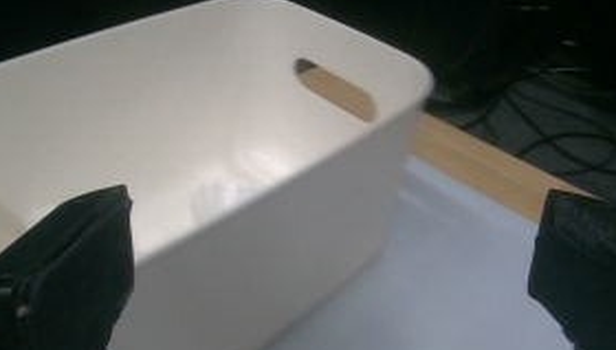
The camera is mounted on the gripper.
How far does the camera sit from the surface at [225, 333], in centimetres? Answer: About 24.5cm.
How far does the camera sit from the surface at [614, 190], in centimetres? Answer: About 137.5cm.
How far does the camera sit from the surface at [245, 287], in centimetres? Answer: About 23.3cm.
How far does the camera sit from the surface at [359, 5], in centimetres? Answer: About 150.7cm.
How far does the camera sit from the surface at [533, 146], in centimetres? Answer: About 152.2cm.
